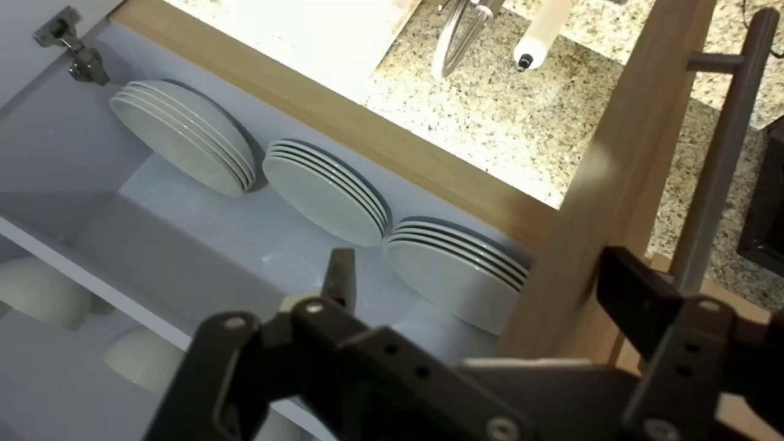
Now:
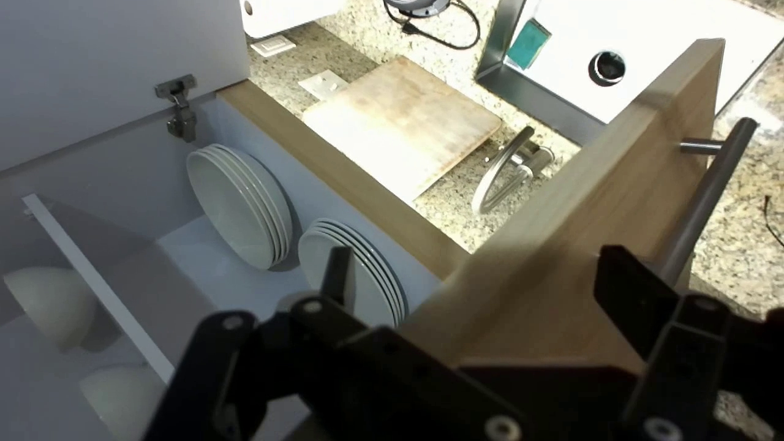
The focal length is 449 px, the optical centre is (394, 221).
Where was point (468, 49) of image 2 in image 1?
out of view
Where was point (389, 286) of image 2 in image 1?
[367, 199]
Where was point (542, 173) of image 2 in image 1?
[504, 6]
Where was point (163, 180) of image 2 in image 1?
[95, 131]
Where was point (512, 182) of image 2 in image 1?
[472, 28]
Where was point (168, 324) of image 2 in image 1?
[163, 271]
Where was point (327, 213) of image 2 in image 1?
[282, 132]
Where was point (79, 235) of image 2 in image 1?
[34, 214]
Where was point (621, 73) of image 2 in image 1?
out of view
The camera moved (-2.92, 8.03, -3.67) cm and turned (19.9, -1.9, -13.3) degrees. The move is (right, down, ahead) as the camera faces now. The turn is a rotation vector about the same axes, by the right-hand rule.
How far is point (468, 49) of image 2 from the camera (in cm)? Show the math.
In image 1: out of view, so can't triangulate
Depth by eye ~ 113.8 cm
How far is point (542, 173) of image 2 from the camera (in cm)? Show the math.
In image 1: (504, 6)
Lens distortion: small
Without the rotation = (504, 6) rotated by (-19.9, 1.9, 13.3) degrees = (536, 203)
Parallax in y = 203 - 173 = 30 px
Pixels from centre = 203 - 221 = -18 px
Depth = (focal length * move down - pixels from centre * move ahead) / parallax = (449 * 8.03 - (-18) * (-3.67)) / 30 = (3605.47 - 66.06) / 30 = 3539.41 / 30 = 118.0 cm
